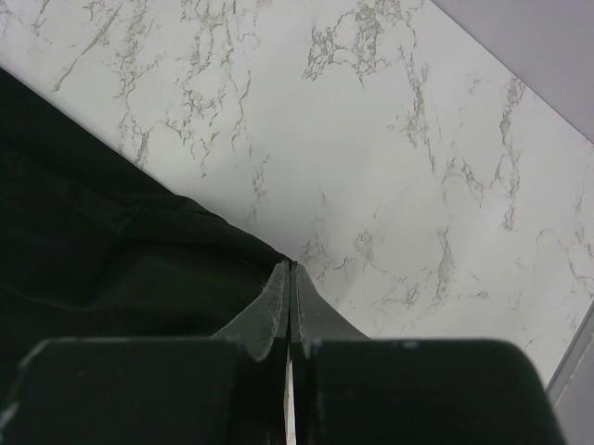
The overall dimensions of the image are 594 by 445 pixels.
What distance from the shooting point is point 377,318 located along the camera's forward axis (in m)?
0.324

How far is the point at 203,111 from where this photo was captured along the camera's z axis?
297 millimetres

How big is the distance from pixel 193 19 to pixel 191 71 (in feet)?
0.146

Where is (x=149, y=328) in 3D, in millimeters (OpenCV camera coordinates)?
(-110, 79, 272)

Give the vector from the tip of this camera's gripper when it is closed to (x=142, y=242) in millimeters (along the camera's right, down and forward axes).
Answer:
(-114, -6, 126)

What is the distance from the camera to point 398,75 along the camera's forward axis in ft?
1.088

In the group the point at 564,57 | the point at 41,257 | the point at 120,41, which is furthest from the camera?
the point at 564,57

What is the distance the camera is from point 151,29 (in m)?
0.290

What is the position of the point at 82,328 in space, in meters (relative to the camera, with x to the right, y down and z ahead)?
(-0.157, 0.078, 0.265)

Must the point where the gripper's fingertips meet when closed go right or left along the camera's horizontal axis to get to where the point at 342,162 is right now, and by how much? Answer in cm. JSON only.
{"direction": "right", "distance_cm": 4.4}

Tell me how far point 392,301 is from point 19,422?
322mm

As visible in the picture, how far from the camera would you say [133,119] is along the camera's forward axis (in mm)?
286

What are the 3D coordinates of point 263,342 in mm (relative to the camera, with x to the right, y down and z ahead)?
(-7, 25, 75)

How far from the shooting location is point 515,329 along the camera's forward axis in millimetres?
352

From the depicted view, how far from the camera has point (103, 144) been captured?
27.9 cm

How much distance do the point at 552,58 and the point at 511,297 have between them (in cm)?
22.6

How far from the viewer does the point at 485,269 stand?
1.137 ft

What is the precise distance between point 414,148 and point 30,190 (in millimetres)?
317

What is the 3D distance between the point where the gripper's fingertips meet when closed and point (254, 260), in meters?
0.142

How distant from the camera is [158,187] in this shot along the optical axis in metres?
0.284

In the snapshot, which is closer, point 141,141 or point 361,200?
point 141,141

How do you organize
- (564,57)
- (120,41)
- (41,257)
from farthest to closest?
(564,57)
(120,41)
(41,257)

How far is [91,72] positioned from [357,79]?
22.0cm

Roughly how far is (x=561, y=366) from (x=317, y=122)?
34.6cm

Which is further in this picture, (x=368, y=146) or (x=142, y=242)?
(x=368, y=146)

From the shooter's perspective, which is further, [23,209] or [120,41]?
[120,41]

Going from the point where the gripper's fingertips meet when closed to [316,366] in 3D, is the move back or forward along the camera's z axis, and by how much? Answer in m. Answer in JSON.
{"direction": "back", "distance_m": 0.115}
